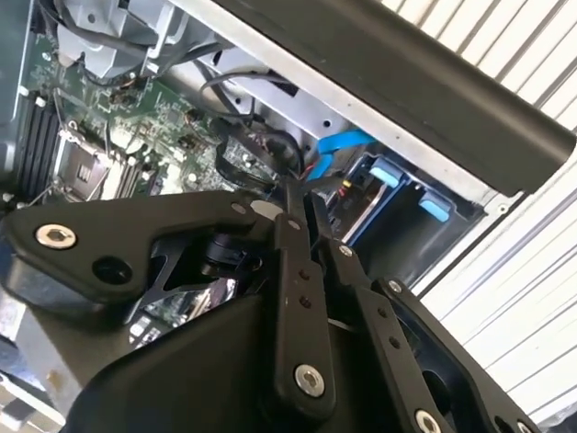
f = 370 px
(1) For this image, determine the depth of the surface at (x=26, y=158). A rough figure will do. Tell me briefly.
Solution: Around 431 mm.
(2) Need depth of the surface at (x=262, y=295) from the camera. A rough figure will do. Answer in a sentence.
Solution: Its depth is about 91 mm.
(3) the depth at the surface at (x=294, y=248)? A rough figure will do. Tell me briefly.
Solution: Approximately 103 mm.
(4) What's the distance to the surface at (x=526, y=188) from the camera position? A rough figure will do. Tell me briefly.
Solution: About 167 mm.
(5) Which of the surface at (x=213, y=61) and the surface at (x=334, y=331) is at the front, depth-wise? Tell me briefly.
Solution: Should be the surface at (x=334, y=331).
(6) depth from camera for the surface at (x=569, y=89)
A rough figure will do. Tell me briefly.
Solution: Maybe 288 mm.
